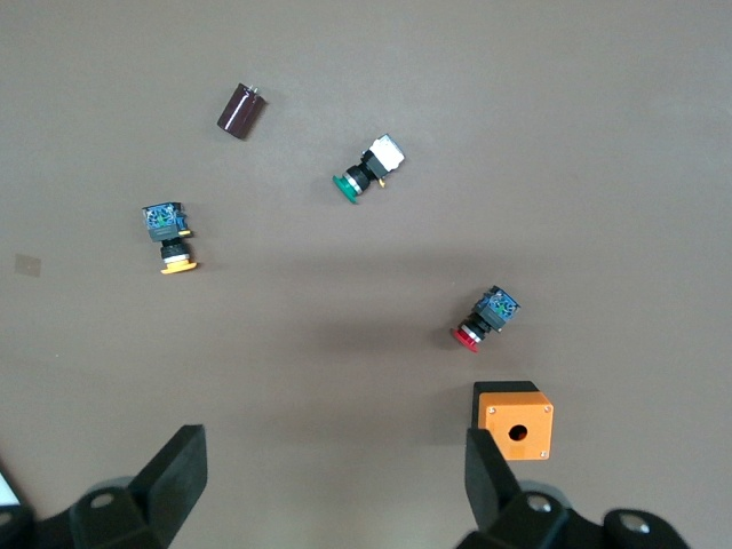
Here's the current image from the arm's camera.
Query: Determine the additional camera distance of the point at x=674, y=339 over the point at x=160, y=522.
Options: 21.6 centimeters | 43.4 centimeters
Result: 43.4 centimeters
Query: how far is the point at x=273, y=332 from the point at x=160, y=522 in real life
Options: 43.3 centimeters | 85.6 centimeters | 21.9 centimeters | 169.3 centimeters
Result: 43.3 centimeters
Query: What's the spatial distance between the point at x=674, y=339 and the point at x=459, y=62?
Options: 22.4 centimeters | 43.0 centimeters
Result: 43.0 centimeters
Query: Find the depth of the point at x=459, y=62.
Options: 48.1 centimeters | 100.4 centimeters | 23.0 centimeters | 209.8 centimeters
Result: 48.1 centimeters
